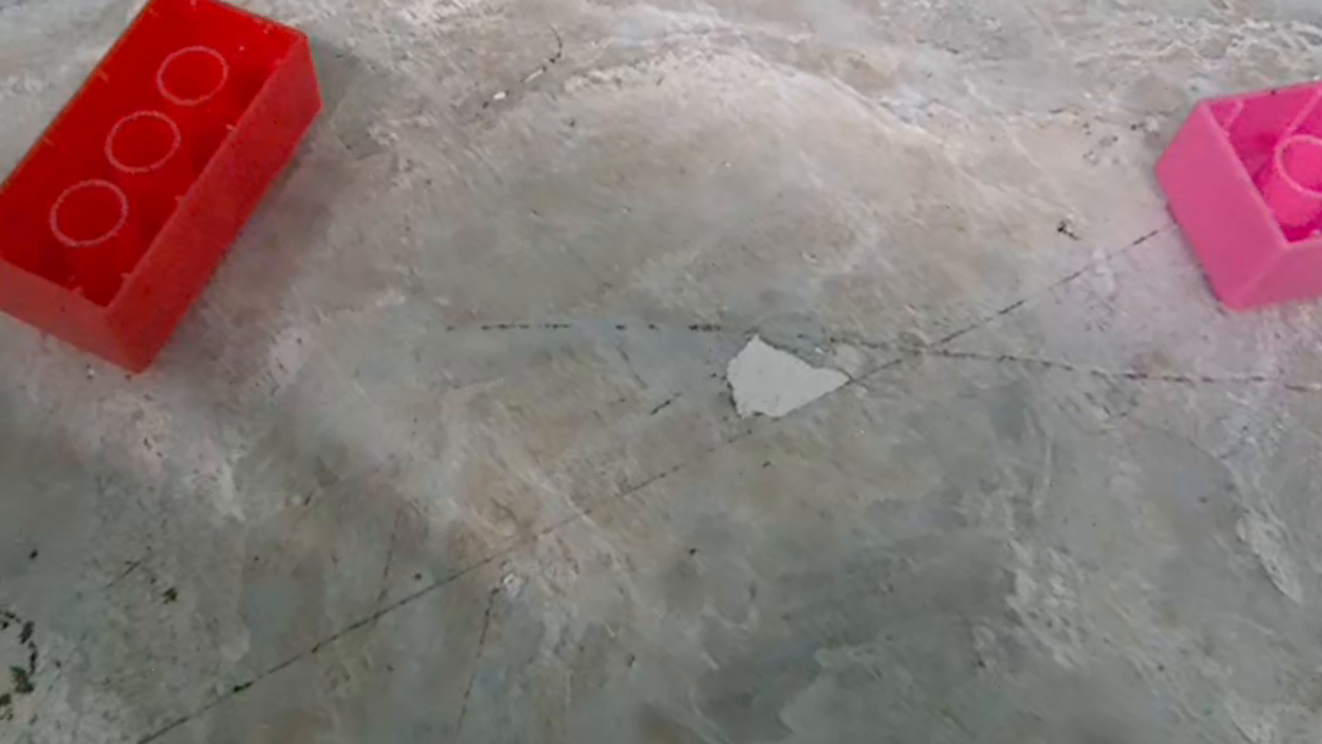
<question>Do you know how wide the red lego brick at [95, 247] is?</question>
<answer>Just about 3.7 centimeters.</answer>
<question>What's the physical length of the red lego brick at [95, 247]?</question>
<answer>It comes to about 6.7 centimeters.</answer>
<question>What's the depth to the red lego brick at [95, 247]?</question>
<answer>I'd estimate 19.9 centimeters.</answer>
